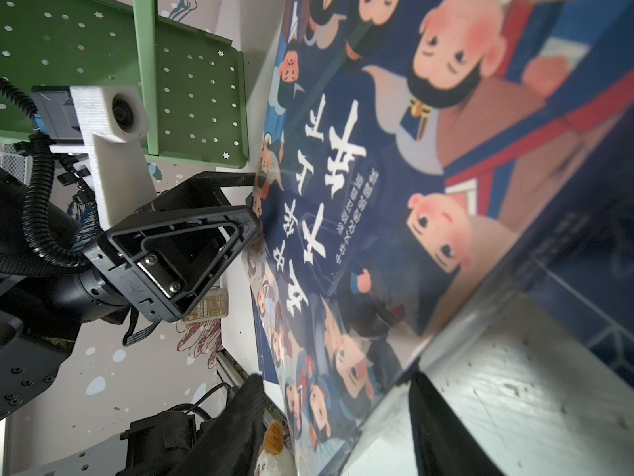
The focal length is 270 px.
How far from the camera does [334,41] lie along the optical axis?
0.108 m

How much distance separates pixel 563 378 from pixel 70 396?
0.797 metres

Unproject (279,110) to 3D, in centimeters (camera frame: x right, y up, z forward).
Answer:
(-2.2, 7.2, 16.3)

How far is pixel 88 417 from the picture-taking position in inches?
23.01

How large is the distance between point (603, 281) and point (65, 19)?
543mm

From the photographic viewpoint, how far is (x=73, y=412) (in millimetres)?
576

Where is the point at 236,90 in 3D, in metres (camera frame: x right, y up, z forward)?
(-0.126, 0.220, 0.433)

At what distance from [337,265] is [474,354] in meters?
0.067

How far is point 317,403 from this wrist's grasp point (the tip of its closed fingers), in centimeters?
6.0

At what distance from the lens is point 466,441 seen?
0.063 metres

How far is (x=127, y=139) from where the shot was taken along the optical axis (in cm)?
18.4

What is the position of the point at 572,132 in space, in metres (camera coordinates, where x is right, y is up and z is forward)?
(0.047, 0.018, 0.045)

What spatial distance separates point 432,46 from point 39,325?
306 mm

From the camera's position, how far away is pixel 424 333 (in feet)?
0.259

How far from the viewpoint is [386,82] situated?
84mm

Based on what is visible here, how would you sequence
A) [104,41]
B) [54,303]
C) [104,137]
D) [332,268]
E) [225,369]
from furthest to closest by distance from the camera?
[225,369], [104,41], [54,303], [104,137], [332,268]

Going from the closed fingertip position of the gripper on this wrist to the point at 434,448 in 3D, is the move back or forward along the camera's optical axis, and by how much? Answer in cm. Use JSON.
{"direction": "back", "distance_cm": 2.4}

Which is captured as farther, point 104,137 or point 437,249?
point 104,137

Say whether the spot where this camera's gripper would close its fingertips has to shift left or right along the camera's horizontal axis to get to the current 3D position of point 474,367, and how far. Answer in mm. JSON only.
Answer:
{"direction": "right", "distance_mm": 60}

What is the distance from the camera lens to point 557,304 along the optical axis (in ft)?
0.227

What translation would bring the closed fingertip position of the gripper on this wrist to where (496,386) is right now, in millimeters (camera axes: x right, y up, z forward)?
(65, -6, 6)

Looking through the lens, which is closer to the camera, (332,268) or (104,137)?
(332,268)

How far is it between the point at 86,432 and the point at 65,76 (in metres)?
0.621

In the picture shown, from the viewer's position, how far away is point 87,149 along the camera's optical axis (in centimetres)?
17.6

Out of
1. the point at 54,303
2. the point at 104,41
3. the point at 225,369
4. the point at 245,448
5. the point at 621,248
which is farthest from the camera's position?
the point at 225,369

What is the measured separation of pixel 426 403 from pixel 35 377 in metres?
0.290

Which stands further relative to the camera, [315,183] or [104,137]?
[104,137]
